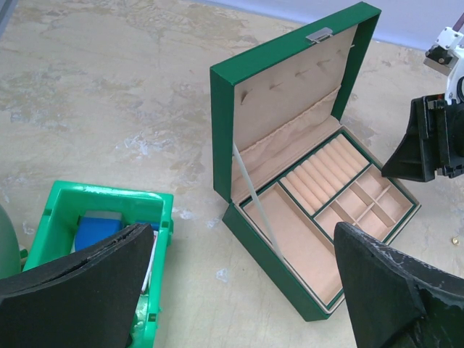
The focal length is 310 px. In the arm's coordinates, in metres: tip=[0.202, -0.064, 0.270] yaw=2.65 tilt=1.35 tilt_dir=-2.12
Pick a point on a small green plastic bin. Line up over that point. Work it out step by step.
Small green plastic bin: pixel (75, 197)
Spot straight below the gripper: (196, 301)
Gap right in the image: about -0.139 m
Gap up in the image: about 0.089 m
Image right, in the arm's axes = (cos(yaw), sin(yaw)) = (cos(2.65), sin(2.65)) = (-0.882, 0.472)
Image up, in the arm's axes = (-sin(yaw), cos(yaw)) = (-0.472, -0.882)
Move = gap right * image right + gap up * image up = -0.139 * (-0.882, 0.472) + 0.089 * (-0.472, -0.882) = (0.081, -0.144) m
Goal = tip + move = (0.202, -0.064) + (0.081, -0.144) = (0.283, -0.208) m
Distance to move = sqrt(0.081^2 + (-0.144)^2) = 0.165 m
Already lined up (within 0.02 m)? 0.165 >= 0.02, so no
